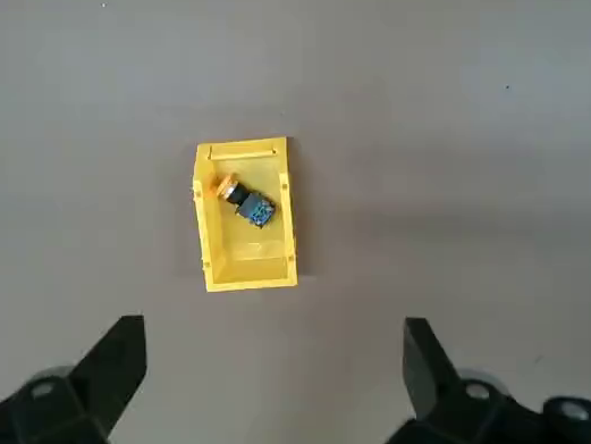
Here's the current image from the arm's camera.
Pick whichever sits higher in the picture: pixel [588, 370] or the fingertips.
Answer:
In the picture, the fingertips appear higher than pixel [588, 370].
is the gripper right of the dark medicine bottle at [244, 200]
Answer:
Yep
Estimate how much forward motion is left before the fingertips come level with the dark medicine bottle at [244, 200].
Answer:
The axial distance from the jaws to the dark medicine bottle at [244, 200] is 42.5cm.
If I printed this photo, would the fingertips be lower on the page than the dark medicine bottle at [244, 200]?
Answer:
Yep.
